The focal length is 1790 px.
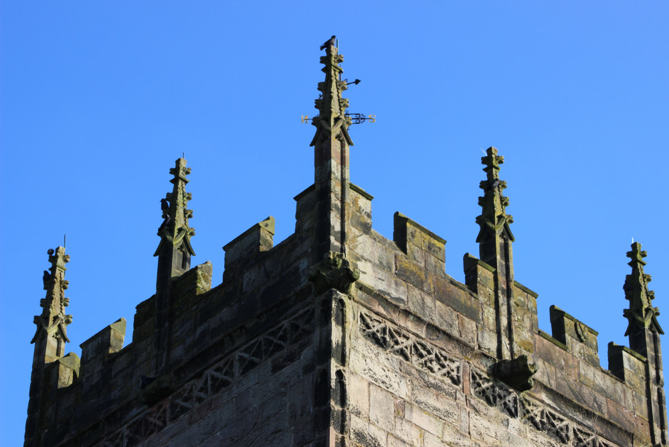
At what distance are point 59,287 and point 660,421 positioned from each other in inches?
378

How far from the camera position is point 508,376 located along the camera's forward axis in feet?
79.6

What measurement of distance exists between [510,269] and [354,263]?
3.31 metres

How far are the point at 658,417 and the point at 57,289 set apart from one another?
9.56 metres

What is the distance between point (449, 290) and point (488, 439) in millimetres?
2166

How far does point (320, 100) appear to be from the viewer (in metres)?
24.5

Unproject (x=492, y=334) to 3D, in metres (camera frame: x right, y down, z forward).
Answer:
(2.19, 1.53, 24.70)

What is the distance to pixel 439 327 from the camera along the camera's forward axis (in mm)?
23859

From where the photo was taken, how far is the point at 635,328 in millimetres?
27594

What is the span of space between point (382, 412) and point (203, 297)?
381 centimetres

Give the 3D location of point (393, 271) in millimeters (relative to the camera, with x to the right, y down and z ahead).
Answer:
(778, 632, 23766)

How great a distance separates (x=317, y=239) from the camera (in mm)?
23312

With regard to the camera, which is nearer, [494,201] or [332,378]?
[332,378]

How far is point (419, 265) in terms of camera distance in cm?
2427

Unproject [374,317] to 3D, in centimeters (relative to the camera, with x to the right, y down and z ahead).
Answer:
(52, 121, 2305)

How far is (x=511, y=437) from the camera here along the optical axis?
2402 cm

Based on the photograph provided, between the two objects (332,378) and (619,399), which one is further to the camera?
(619,399)

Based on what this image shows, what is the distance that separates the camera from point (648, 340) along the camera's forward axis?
27438 millimetres

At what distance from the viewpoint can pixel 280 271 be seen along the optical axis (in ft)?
78.0

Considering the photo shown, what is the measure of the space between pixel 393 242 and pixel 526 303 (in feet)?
8.49
